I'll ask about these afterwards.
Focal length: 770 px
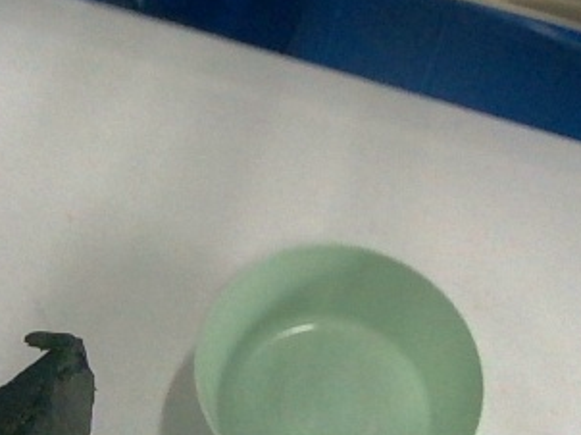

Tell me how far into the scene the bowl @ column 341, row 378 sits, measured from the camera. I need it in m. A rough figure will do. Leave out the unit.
0.36
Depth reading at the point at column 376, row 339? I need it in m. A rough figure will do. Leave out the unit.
0.37
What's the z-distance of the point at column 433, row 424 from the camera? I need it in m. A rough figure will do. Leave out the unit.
0.34
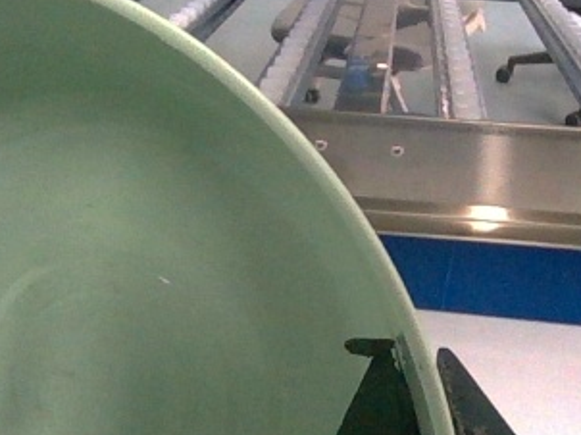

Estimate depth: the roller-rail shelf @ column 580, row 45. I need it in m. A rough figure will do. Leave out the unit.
0.85
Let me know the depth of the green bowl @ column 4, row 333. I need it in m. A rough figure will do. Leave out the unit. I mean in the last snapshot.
0.13
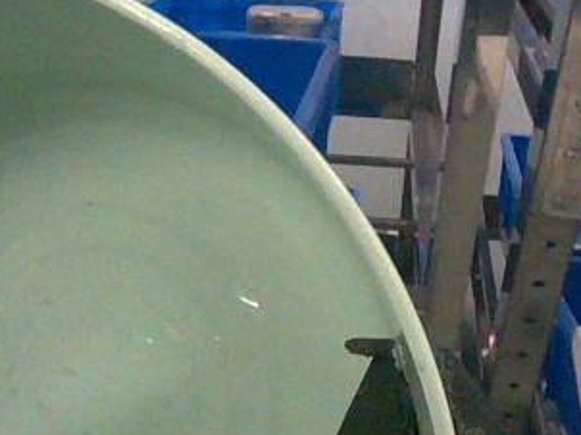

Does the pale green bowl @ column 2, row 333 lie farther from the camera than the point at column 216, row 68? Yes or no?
Yes.
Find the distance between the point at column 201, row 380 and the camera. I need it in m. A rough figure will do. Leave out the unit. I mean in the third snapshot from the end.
0.31
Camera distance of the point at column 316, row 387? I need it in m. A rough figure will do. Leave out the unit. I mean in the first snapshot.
0.35
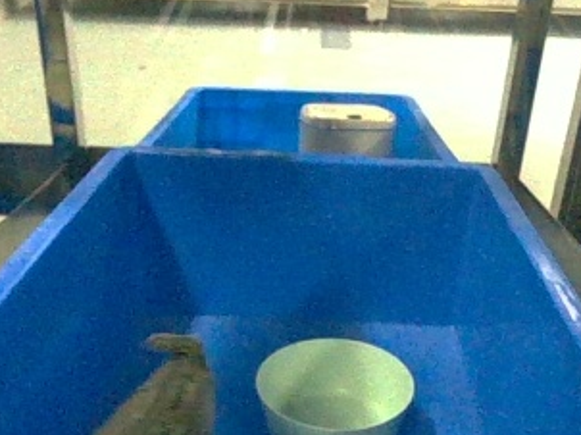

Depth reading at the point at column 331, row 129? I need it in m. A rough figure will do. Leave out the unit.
1.00
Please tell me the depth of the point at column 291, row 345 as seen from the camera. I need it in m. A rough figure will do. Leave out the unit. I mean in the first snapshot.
0.36
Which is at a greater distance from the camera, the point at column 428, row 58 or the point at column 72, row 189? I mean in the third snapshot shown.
point at column 428, row 58
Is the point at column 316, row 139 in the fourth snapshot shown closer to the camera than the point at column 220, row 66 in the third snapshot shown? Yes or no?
No.
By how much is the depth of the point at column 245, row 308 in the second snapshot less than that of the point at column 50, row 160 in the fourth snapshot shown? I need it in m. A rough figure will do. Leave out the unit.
1.05
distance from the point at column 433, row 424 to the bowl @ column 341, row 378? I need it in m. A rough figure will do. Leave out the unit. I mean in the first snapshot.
0.05
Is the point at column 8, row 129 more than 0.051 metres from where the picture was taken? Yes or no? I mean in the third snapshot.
Yes.
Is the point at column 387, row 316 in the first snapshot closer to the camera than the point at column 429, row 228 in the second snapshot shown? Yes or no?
Yes.
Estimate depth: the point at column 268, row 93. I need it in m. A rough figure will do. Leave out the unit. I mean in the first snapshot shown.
0.48
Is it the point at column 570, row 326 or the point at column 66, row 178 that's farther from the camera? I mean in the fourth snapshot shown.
point at column 66, row 178
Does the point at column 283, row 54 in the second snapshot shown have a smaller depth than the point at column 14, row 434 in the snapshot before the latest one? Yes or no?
No.
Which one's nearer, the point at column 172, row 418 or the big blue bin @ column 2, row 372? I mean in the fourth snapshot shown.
point at column 172, row 418
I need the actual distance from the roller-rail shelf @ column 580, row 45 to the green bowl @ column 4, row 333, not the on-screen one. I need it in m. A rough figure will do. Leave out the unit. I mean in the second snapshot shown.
0.84
